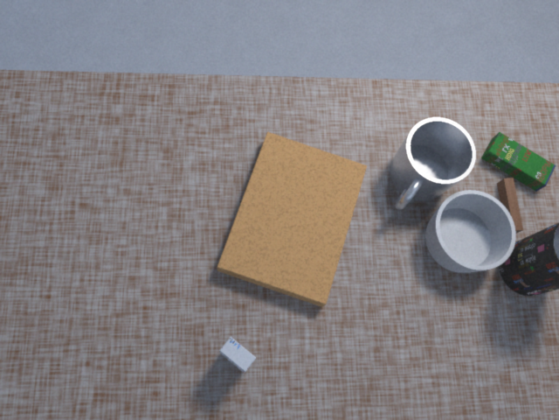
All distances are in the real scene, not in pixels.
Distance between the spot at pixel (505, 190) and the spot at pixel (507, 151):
5 centimeters
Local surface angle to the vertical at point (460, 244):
90°
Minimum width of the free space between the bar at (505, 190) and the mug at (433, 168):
6 centimeters
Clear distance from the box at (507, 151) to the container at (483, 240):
7 centimeters
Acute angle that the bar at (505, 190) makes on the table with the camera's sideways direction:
87°
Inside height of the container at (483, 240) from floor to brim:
4 centimeters
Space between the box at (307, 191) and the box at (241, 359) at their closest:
7 centimeters
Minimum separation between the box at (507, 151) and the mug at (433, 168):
5 centimeters
